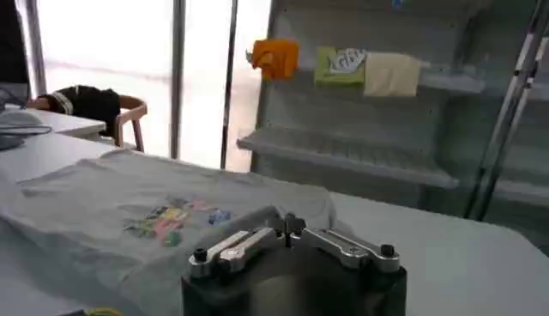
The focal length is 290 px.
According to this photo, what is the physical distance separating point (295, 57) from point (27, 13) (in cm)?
224.5

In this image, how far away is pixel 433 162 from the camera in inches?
49.42

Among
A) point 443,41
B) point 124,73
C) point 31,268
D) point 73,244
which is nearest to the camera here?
point 31,268

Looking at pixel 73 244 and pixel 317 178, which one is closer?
pixel 73 244

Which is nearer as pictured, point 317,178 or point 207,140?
point 317,178

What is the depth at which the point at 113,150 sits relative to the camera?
2.287 feet

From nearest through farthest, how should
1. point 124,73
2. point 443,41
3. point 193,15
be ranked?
point 443,41
point 193,15
point 124,73

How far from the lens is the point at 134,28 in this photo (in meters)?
1.90

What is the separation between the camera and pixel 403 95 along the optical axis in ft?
3.39

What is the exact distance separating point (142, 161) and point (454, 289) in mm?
660

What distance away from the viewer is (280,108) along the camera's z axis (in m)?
1.53

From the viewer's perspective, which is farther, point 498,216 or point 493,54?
point 498,216

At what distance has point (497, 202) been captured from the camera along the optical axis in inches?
51.37

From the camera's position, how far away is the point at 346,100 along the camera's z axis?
56.26 inches

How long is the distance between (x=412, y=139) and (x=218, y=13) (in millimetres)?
1324

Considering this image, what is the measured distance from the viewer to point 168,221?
44.2 cm

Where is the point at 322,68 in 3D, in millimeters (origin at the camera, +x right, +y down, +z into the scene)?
(167, -359, 1073)

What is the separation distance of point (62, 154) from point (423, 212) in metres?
0.82

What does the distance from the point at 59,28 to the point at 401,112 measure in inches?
94.98

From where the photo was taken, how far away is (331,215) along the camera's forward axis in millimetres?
531

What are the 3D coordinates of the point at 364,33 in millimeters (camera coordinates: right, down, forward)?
(420, -622, 1361)

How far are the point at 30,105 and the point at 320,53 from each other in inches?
61.38

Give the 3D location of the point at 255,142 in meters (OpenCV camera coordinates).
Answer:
(-0.097, -0.088, 1.226)
